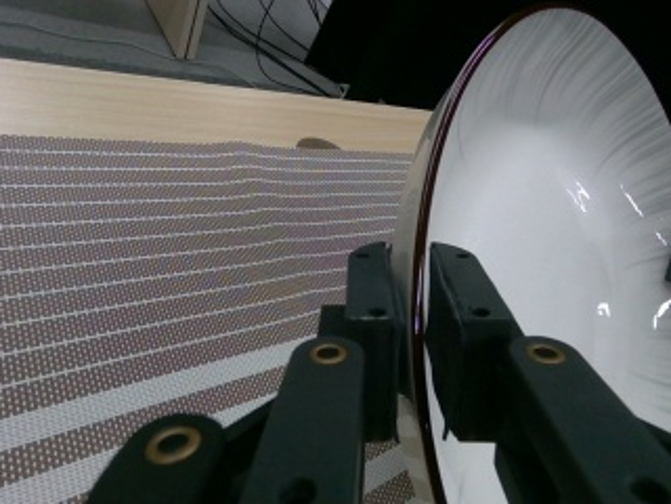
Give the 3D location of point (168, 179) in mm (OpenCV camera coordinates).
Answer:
(-97, -43, 277)

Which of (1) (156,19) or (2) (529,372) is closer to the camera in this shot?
(2) (529,372)

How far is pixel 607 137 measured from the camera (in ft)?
0.565

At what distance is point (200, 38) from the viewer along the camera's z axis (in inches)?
67.27

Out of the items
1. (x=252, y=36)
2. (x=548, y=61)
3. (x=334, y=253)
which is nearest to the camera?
(x=548, y=61)

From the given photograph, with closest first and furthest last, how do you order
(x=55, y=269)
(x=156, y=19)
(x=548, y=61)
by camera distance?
(x=548, y=61) < (x=55, y=269) < (x=156, y=19)

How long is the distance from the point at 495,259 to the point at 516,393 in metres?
0.105

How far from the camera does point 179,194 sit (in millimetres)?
272

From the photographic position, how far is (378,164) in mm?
388

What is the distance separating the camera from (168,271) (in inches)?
9.27

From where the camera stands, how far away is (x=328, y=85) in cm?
184.3

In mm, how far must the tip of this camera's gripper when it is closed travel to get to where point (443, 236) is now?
32

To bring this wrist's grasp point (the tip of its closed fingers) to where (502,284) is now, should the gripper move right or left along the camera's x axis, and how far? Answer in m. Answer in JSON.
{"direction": "right", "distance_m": 0.043}

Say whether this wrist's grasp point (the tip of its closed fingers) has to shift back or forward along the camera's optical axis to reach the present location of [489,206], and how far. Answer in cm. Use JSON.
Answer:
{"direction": "forward", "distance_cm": 4.5}

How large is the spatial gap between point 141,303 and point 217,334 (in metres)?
0.037

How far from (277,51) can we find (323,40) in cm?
40.5

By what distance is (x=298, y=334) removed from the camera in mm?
243

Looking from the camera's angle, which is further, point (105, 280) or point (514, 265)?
point (105, 280)

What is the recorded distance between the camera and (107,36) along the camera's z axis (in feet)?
4.915

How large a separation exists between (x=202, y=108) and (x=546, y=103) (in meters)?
0.252

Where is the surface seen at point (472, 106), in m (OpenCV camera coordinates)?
(0.041, -0.043, 0.132)

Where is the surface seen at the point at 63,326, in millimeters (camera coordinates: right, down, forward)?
(-112, 31, 198)

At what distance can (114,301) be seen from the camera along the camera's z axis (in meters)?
0.214

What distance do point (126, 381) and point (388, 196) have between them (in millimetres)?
235

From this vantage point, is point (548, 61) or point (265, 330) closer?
point (548, 61)

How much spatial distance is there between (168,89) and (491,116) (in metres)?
0.265

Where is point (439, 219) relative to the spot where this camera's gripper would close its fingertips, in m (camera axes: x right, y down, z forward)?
(0.012, -0.017, 0.023)
